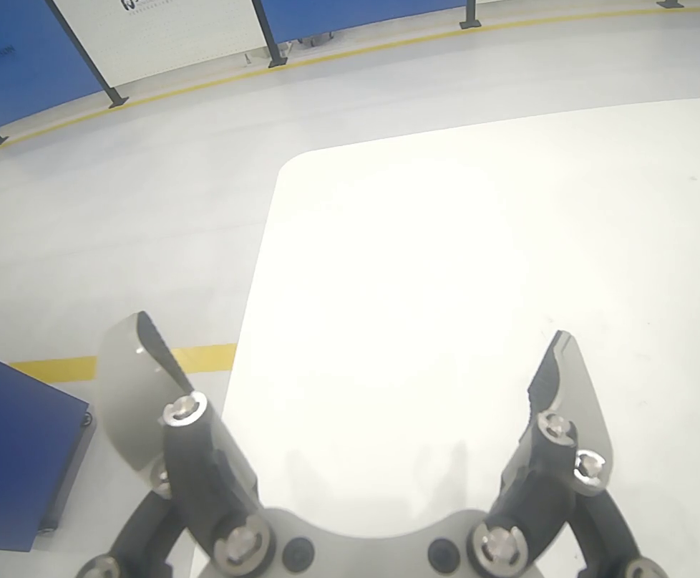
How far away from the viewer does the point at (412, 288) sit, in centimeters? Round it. About 36 cm.
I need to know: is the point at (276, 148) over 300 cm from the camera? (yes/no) no
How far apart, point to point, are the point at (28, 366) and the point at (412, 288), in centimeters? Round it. Just about 175 cm.
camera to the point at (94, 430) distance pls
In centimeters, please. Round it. Roughly 114 cm.
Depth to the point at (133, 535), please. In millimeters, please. 74 mm.
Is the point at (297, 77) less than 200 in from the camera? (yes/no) yes
